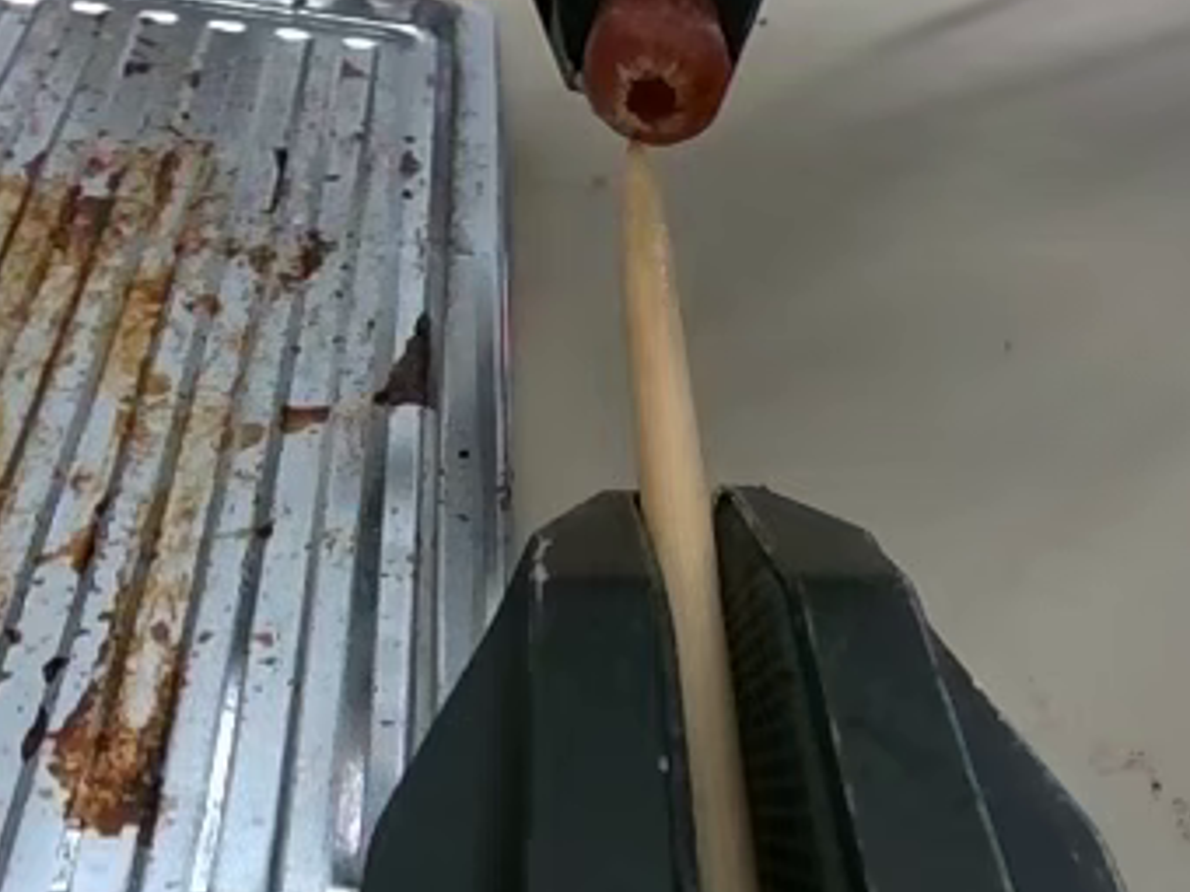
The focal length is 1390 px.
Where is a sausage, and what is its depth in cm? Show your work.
Position in the image: (659, 61)
Opposite edges: (599, 8), (720, 30)
Size in the image = √((720 - 599)² + (30 - 8)²) = 123 px
Real size ≈ 1.6 cm
Distance from the camera = focal length × real size / size in the image = 1390 × 1.6 / 123 = 18.1 cm
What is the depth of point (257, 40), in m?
0.271
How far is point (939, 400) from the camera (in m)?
0.217
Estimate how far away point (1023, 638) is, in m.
0.183
